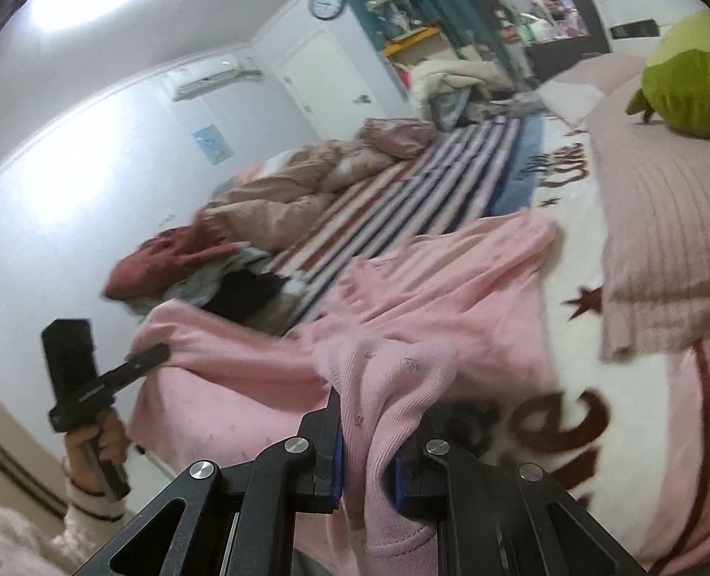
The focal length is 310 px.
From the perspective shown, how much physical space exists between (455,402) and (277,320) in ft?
1.21

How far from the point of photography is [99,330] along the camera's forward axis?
166.6 cm

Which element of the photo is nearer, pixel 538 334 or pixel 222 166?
pixel 538 334

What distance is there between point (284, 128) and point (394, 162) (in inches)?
104.79

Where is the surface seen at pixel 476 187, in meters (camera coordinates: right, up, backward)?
(0.259, 0.220, -0.597)

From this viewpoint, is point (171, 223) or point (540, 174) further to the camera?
point (171, 223)

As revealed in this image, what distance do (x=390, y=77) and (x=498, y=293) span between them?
3.24 meters

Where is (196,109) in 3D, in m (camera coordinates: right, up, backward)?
(-1.595, 1.836, -2.417)

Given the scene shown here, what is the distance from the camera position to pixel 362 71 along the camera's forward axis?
2723 mm

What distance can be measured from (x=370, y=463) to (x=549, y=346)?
0.22 metres

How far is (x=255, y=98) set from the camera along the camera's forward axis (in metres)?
2.95

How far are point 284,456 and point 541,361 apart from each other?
222 millimetres

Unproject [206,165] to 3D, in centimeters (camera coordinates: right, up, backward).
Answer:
(-140.8, 118.3, -250.8)

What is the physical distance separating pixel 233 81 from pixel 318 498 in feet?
12.68

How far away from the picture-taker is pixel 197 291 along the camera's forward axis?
1.518 feet

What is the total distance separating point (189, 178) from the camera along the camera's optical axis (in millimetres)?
2386

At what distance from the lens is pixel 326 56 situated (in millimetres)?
2731

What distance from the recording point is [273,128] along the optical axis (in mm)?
3103

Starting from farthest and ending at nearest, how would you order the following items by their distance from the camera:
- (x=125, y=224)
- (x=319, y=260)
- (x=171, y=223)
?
(x=171, y=223)
(x=125, y=224)
(x=319, y=260)

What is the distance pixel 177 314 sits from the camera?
279 mm

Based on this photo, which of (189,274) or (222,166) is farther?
(222,166)

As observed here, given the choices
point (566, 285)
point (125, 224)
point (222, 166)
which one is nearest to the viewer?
point (566, 285)

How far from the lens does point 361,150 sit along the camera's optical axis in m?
1.20
